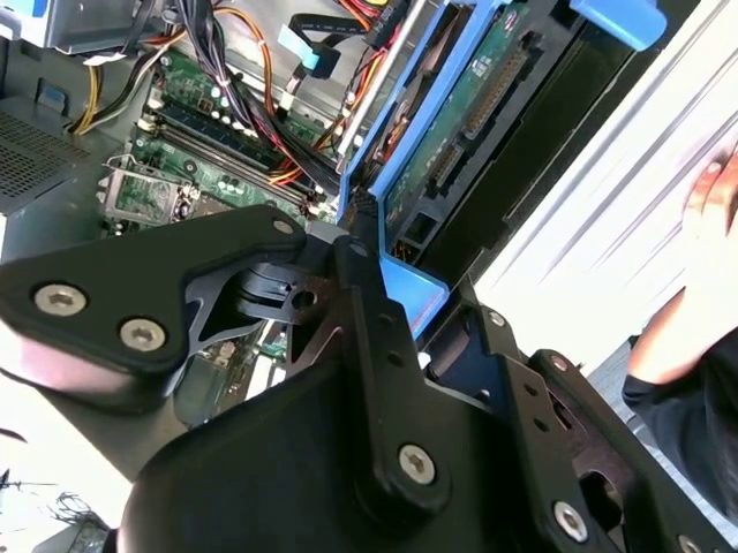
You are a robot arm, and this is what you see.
[INFO] pixel x=315, y=401 distance from viewpoint: 72 millimeters
[INFO] pixel x=295, y=467 z-depth: 61 millimeters
[INFO] camera range to pixel x=650, y=126: 390 millimeters
[INFO] depth reading for pixel x=574, y=50: 100 millimeters
